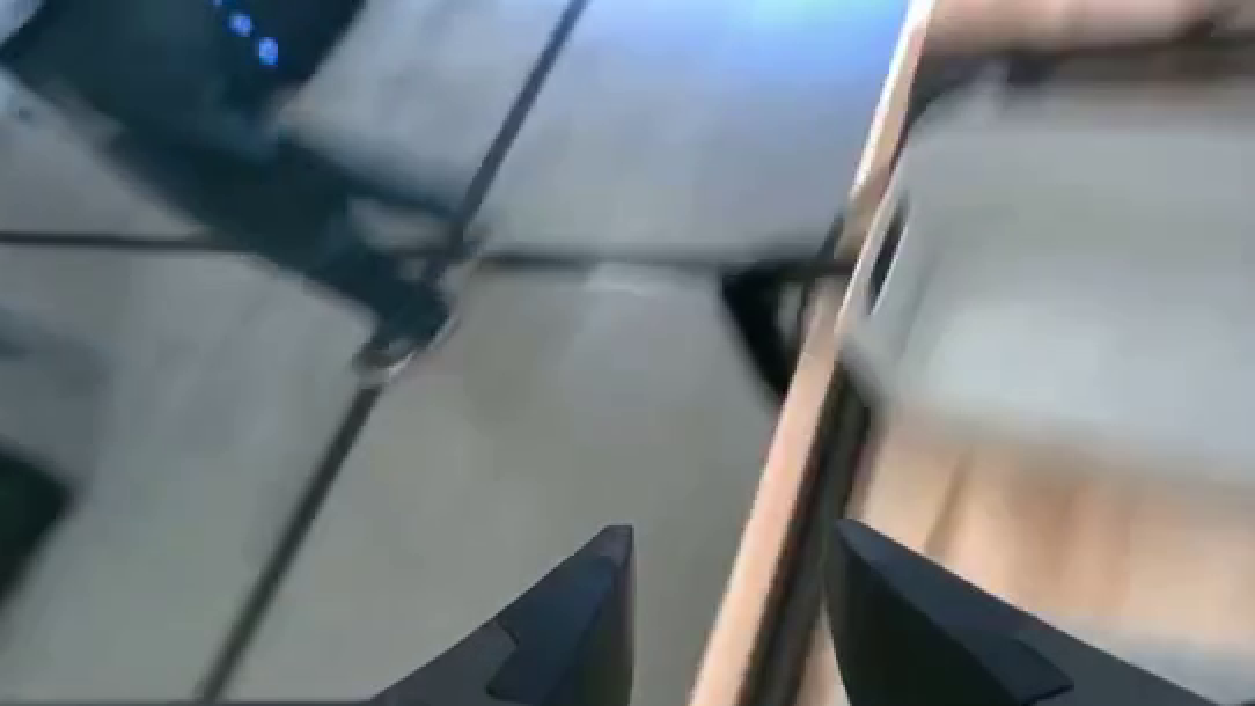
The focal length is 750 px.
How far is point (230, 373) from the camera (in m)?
1.966
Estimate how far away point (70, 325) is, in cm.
241.4
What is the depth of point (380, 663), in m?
1.376
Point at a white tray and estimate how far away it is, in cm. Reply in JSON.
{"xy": [1128, 311], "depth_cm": 32.6}
